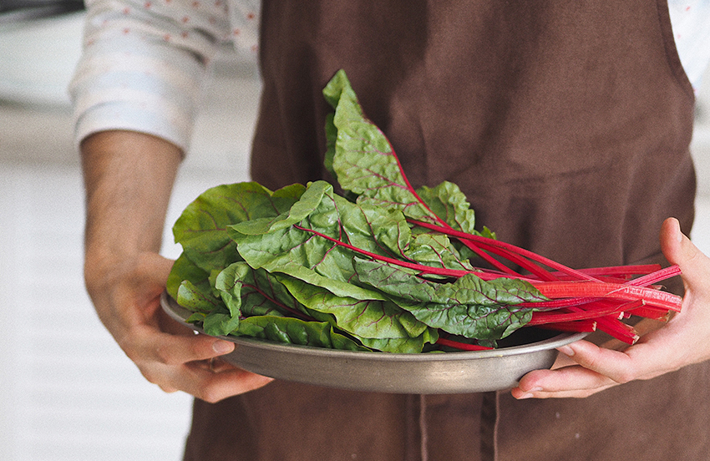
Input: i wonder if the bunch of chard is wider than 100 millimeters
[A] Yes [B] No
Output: A
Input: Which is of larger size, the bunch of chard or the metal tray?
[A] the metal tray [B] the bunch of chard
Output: B
